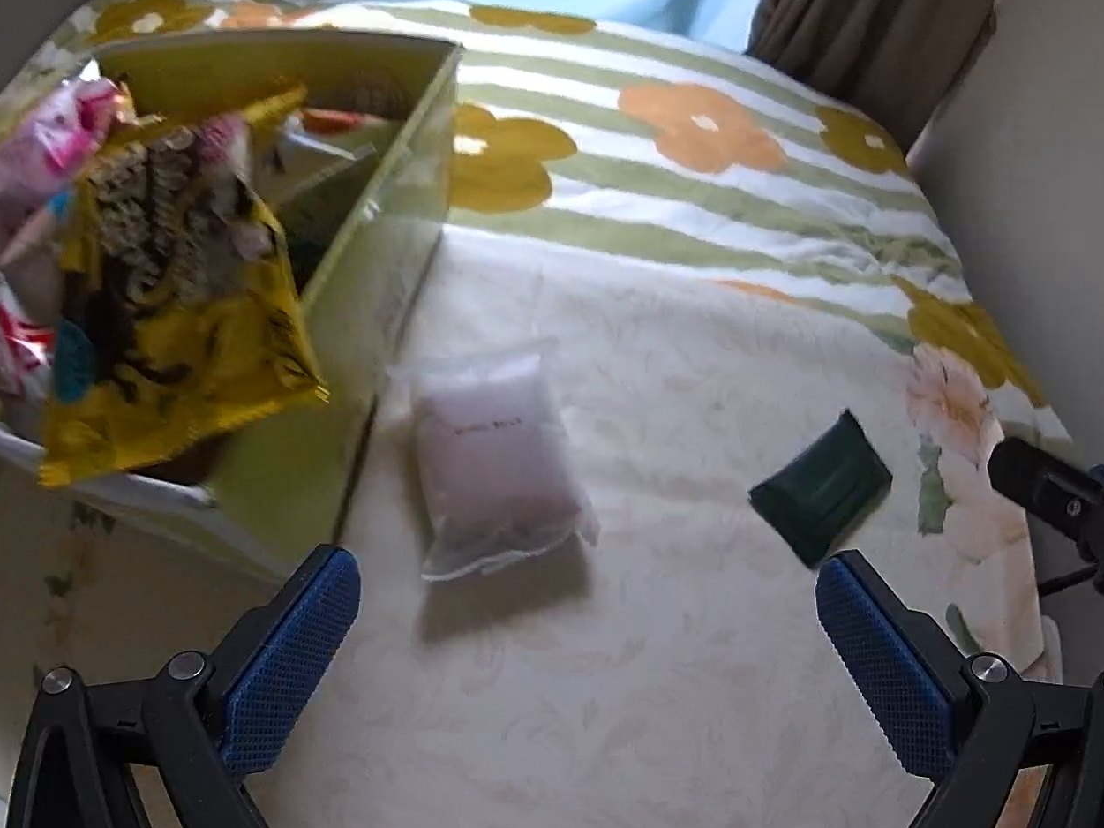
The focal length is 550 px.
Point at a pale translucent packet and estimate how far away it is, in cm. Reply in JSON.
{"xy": [498, 462], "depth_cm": 22.2}
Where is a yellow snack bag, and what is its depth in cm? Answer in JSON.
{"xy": [175, 298], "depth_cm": 10.5}
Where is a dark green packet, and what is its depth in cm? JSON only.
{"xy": [821, 487], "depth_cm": 27.8}
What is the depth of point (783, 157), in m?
0.825
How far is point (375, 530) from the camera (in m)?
0.228
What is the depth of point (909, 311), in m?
0.603
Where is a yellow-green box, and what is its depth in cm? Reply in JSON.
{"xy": [379, 282], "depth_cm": 19.8}
